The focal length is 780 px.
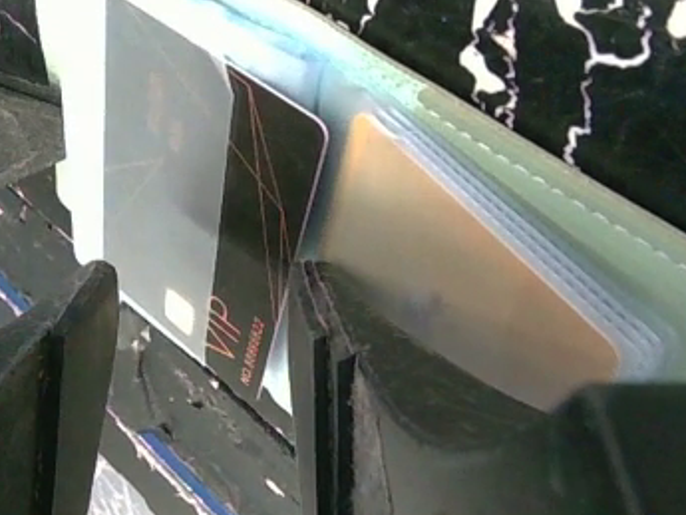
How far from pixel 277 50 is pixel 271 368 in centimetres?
8.0

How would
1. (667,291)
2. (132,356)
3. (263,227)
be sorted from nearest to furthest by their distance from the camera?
(667,291), (263,227), (132,356)

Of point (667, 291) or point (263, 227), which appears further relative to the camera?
point (263, 227)

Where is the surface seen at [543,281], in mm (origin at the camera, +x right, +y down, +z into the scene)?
(28, 3, 118)

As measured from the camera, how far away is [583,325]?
11.7cm

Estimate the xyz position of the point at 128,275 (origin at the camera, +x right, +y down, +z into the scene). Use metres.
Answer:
(-0.055, 0.005, 0.195)

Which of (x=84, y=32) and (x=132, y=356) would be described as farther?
(x=132, y=356)

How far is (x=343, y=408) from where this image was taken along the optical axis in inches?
3.89

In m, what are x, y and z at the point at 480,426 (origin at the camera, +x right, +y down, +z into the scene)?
(0.012, 0.015, 0.074)

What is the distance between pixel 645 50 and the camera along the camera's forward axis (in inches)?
3.81

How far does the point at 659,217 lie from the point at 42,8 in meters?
0.137

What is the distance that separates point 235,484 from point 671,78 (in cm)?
19.9

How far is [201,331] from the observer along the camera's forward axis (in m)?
0.187

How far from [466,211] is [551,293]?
0.055ft

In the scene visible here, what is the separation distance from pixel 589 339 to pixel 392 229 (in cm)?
3.4

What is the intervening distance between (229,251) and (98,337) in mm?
42

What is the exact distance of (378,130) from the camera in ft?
0.410

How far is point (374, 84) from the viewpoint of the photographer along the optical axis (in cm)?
12.3

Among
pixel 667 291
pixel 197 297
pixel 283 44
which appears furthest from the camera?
pixel 197 297

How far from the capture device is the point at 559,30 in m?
0.102

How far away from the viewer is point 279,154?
0.139 metres

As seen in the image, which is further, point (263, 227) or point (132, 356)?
point (132, 356)

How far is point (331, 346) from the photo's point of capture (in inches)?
4.21
